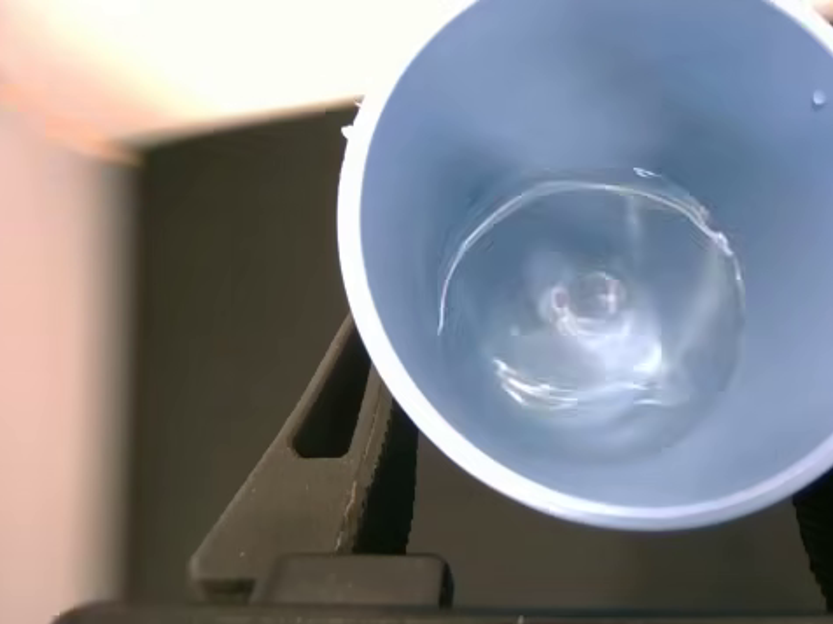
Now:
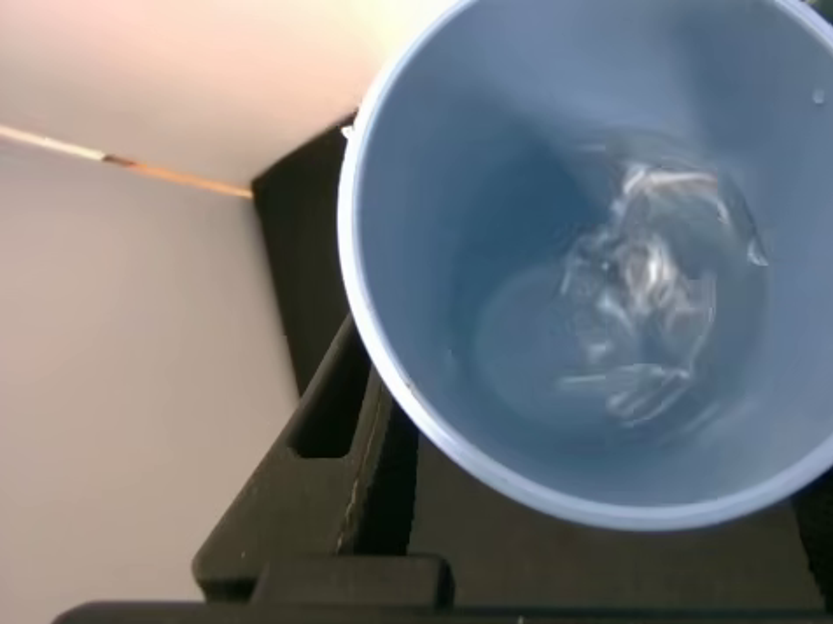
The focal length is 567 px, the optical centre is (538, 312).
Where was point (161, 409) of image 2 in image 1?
[23, 321]
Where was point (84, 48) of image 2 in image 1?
out of view
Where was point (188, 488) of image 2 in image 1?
[25, 400]
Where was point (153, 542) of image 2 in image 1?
out of view
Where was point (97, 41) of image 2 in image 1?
out of view
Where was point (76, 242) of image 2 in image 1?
out of view
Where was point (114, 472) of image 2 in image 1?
out of view
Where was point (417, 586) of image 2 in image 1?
on the gripper
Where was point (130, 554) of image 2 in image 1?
out of view
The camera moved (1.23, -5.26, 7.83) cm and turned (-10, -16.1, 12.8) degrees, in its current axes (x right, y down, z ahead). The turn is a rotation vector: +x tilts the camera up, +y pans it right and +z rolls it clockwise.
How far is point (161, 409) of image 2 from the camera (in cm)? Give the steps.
Same point in image 1: (23, 321)
Lens distortion: small
Without the rotation = (23, 321) rotated by (10, 16.1, -12.8) degrees = (261, 307)
Disparity in y = 307 − 409 = -102 px
Pixels from centre = 307 − 312 = -5 px
Depth = (focal length × move down − pixels from centre × move ahead) ÷ disparity = (567 × (-5.26) − (-5) × 7.83) ÷ (-102) = (-2982.42 − (-39.15)) ÷ (-102) = -2943.27 ÷ (-102) = 28.9 cm
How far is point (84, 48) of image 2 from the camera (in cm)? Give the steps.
Same point in image 1: out of view, so can't triangulate
Depth by eye ≈ 26.2 cm
